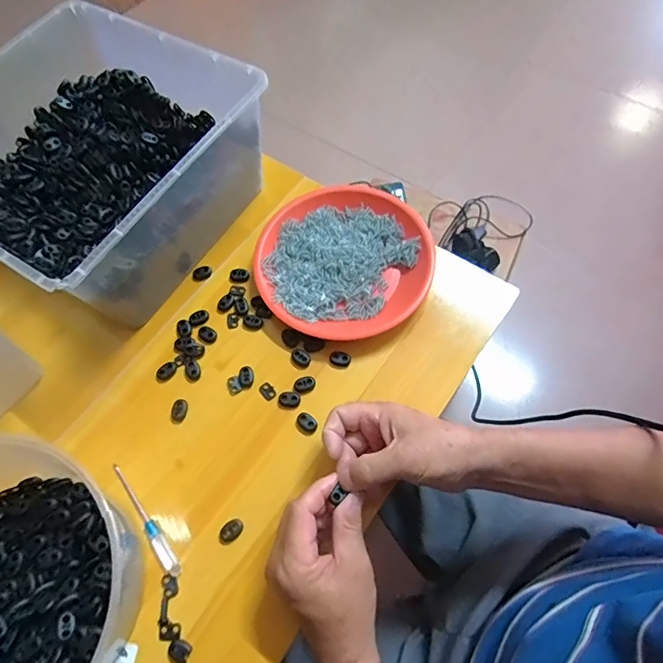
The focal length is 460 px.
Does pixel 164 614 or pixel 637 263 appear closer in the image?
pixel 164 614

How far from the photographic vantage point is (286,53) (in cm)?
196.2

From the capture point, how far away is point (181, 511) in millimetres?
432

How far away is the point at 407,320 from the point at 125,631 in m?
0.379

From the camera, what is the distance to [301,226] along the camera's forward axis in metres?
0.537

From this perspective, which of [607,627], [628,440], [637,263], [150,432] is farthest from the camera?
[637,263]

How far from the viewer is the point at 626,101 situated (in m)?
1.322

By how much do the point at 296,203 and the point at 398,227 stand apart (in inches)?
4.92

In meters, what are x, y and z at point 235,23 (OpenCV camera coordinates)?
(-0.384, -1.234, 1.849)

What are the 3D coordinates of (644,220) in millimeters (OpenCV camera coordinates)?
(1068, -378, 1575)

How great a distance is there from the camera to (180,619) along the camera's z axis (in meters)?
0.391

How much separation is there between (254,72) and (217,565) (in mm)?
479

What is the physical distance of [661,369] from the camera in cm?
102.0

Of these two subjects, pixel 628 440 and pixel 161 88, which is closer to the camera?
pixel 628 440

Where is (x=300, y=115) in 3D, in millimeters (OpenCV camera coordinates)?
(-148, -1025, 2192)

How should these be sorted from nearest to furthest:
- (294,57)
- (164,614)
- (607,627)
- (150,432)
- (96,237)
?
(607,627) → (164,614) → (150,432) → (96,237) → (294,57)

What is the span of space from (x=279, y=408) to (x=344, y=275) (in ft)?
0.526

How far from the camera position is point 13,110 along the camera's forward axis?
1.157m

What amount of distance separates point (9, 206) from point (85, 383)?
22.7 centimetres

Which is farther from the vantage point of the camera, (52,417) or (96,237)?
(96,237)

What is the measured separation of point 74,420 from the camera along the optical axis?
0.477 meters

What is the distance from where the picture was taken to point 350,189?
1.795ft

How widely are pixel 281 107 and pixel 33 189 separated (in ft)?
5.952
